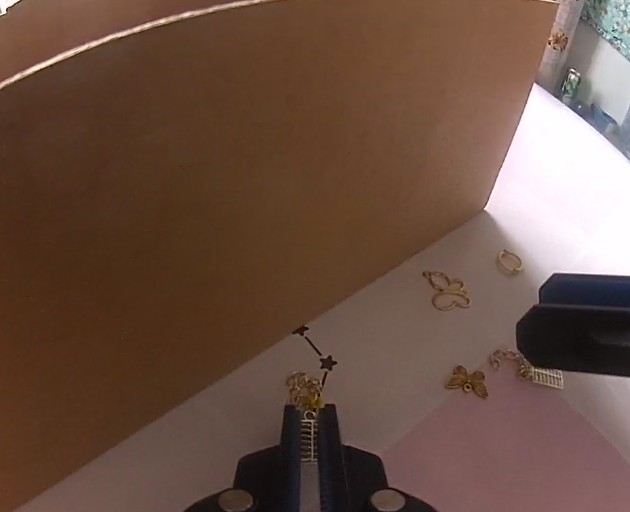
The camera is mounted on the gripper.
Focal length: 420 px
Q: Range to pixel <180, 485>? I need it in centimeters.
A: 11.2
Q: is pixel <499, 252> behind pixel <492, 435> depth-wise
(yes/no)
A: Yes
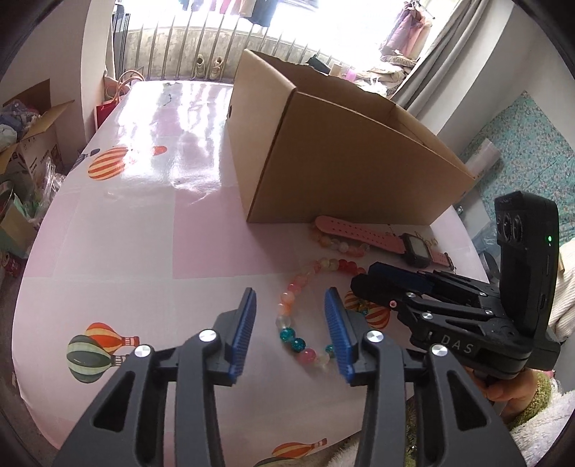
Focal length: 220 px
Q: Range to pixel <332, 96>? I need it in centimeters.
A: 29.9
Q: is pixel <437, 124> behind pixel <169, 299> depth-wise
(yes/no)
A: Yes
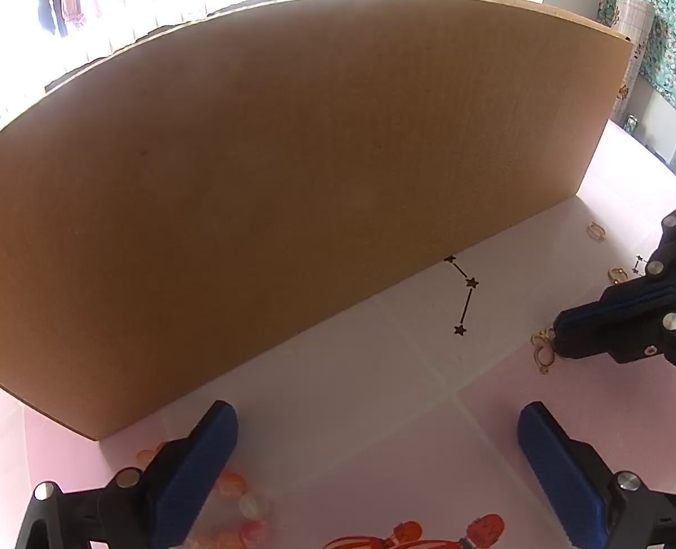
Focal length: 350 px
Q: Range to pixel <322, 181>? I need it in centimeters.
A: 8.6
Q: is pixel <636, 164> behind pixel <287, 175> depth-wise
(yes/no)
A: Yes
